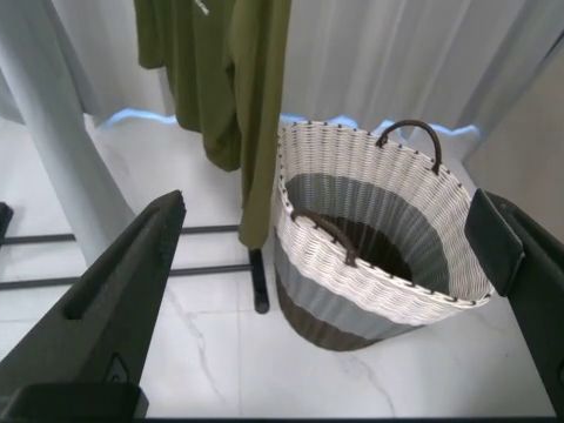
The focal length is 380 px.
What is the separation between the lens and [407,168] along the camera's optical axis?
2.785 feet

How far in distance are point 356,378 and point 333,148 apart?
0.590 meters

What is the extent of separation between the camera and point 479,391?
0.980 m

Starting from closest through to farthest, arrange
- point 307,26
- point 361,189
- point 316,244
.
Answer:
point 316,244
point 361,189
point 307,26

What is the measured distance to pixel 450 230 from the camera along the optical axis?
81.6 cm

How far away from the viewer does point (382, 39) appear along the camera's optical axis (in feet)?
4.202

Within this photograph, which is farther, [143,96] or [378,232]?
[143,96]

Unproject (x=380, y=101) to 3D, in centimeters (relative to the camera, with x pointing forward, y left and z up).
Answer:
(147.3, -38.6, 43.2)

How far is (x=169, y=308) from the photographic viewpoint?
1.028 metres

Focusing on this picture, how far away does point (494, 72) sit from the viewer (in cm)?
145.8

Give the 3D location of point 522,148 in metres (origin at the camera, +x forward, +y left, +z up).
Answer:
(1.296, -0.850, 0.223)

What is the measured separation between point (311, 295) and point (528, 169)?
3.154 feet

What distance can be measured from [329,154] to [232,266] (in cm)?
44.3

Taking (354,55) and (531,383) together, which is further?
(354,55)

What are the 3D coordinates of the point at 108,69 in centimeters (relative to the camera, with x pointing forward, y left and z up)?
(132.5, 59.6, 48.9)

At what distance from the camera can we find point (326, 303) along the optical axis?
2.654ft

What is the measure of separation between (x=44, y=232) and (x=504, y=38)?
1673mm

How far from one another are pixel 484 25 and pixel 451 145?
513mm

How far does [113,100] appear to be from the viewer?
1423mm

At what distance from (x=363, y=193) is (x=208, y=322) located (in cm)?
53.3

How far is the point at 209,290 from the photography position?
1075mm

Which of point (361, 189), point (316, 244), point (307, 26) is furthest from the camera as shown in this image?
point (307, 26)
